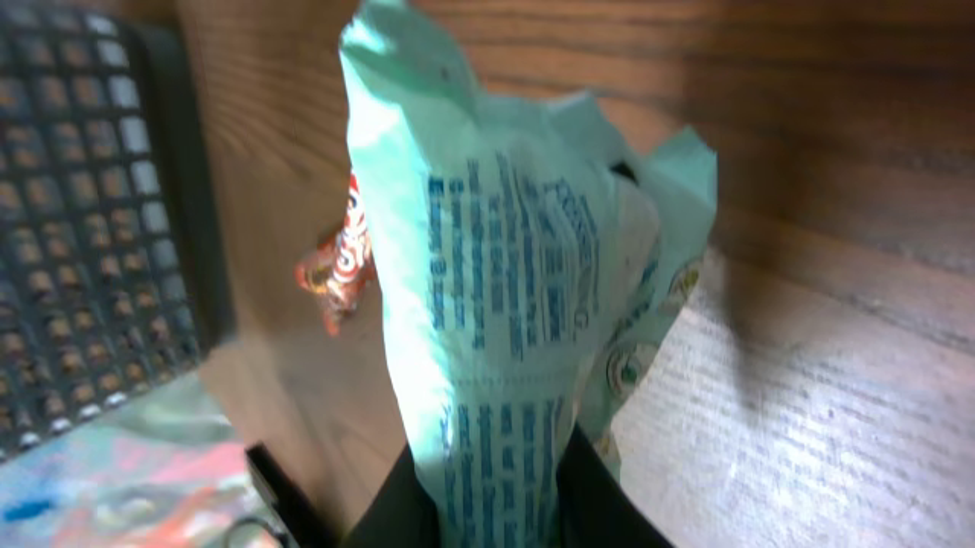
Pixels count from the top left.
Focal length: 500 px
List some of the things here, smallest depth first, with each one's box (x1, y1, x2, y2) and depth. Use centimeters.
red candy wrapper: [296, 175, 376, 336], 24.5 cm
black plastic basket: [0, 3, 232, 460], 42.6 cm

